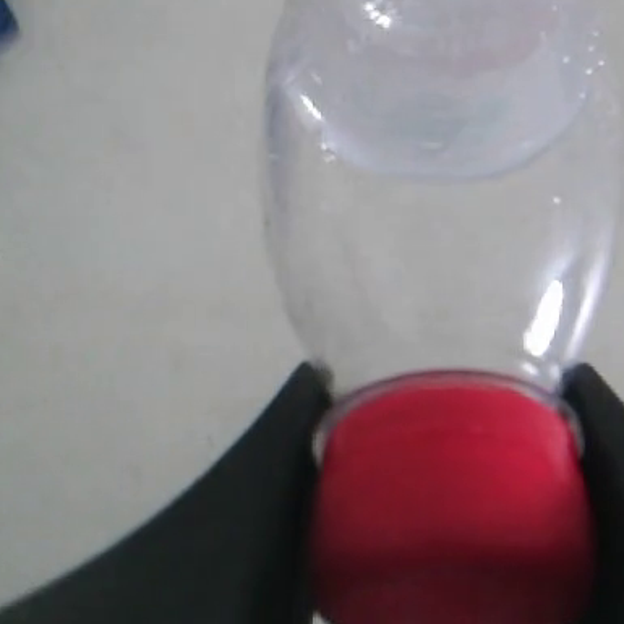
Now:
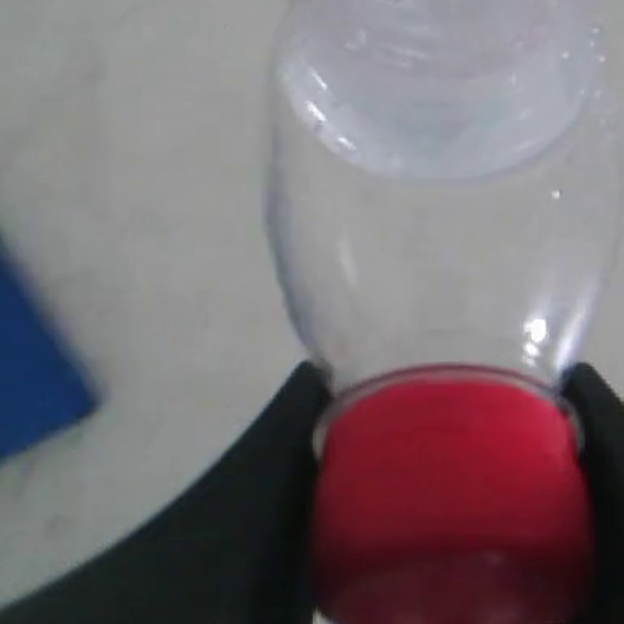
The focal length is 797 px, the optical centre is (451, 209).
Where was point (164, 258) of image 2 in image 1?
out of view
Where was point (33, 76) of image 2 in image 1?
out of view
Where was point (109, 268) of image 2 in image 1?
out of view
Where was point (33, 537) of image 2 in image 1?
out of view
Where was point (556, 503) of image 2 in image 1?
on the gripper
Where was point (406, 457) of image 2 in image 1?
on the gripper
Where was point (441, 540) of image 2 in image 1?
on the gripper
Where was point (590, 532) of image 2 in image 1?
on the gripper
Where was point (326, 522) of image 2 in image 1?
on the gripper
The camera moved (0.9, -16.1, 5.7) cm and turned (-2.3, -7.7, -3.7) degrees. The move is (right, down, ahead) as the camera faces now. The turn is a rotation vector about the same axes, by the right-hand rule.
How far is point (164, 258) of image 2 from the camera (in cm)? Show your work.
Same point in image 1: out of view, so can't triangulate
Depth ~ 29.3 cm
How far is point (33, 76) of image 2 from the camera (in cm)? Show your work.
Same point in image 1: out of view, so can't triangulate
Depth ~ 29.4 cm
